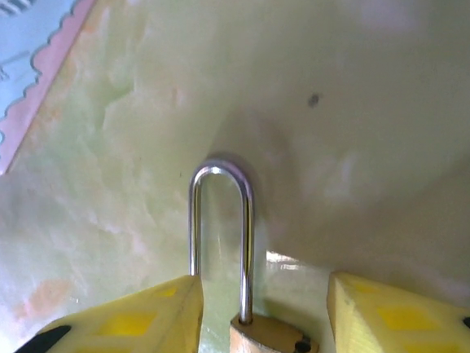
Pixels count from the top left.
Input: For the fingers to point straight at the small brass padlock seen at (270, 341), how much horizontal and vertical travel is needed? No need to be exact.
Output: Right: 0 centimeters and down: 2 centimeters
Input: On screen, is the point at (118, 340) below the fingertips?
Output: Yes
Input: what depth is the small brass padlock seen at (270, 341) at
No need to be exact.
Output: 10 centimeters
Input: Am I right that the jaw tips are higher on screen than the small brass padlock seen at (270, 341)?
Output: Yes
